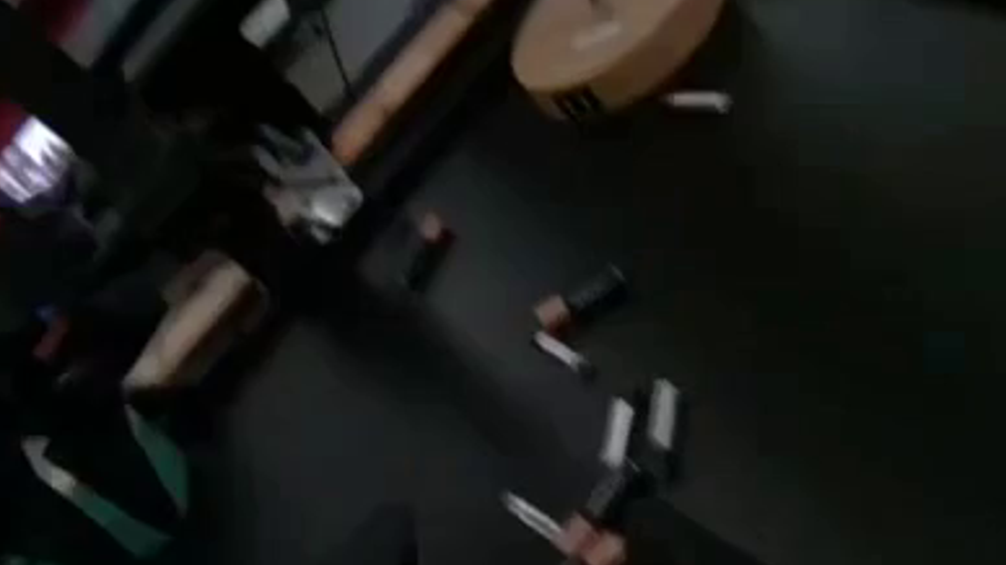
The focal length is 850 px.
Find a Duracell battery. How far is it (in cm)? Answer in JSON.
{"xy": [566, 309], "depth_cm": 44.9}
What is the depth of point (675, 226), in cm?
43.7
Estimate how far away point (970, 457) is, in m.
0.289
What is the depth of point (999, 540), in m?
0.271
